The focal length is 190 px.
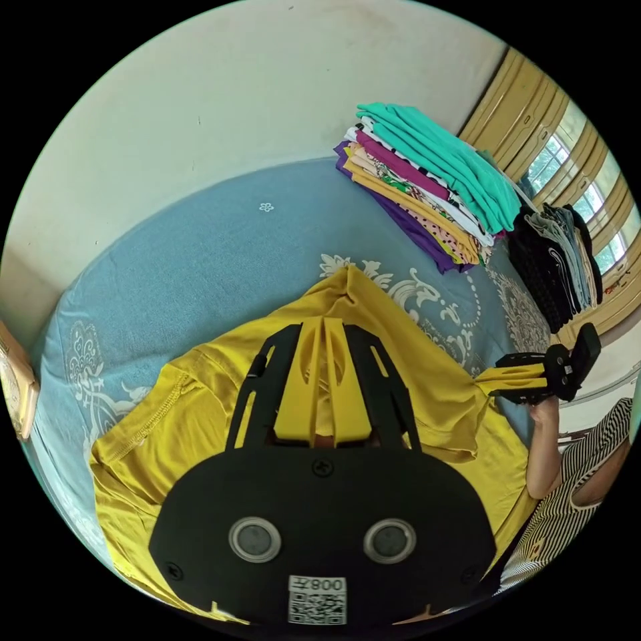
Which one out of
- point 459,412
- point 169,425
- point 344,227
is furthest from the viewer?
point 344,227

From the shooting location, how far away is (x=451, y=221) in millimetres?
298

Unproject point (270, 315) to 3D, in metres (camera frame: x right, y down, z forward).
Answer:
(-0.068, -0.012, 0.230)

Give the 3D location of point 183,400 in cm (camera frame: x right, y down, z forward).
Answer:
(-17.0, 9.0, 17.7)

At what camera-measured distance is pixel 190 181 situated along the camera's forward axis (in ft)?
0.936

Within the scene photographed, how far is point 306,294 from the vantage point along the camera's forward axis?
0.257 meters

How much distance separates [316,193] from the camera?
0.351m

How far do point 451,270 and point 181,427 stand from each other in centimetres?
58.9

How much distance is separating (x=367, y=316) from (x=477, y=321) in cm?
30.1

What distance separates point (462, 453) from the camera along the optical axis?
215mm

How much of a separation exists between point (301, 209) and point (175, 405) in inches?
14.98

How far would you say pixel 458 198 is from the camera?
0.828 ft

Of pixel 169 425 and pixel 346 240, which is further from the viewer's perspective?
pixel 346 240

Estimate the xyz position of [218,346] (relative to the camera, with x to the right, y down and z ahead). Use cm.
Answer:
(-12.2, 2.4, 19.4)

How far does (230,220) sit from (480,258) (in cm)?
49.5

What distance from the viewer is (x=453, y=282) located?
1.206 feet

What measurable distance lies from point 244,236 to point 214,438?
0.982 feet

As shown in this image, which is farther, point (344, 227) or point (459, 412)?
point (344, 227)

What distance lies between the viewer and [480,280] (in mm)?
405

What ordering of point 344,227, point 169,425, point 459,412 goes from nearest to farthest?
point 169,425 → point 459,412 → point 344,227

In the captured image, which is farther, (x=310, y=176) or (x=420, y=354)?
(x=310, y=176)

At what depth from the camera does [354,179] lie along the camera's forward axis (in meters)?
0.366

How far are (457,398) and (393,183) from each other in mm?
433
